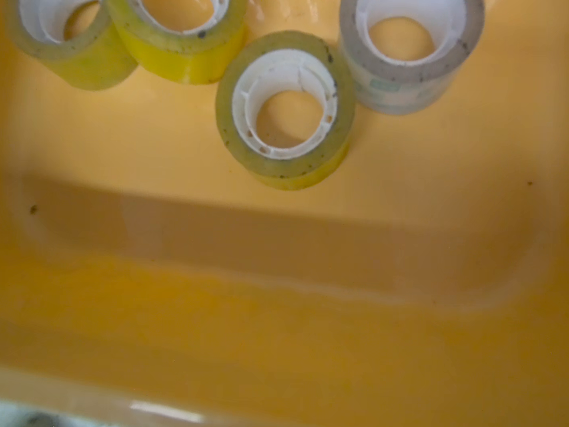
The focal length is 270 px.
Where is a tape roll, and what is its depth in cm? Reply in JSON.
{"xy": [397, 87], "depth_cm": 9.2}
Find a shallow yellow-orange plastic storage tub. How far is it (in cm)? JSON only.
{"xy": [439, 316], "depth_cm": 9.7}
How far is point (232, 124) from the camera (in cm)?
9.4
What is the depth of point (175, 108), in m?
0.116
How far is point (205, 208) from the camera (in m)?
0.113
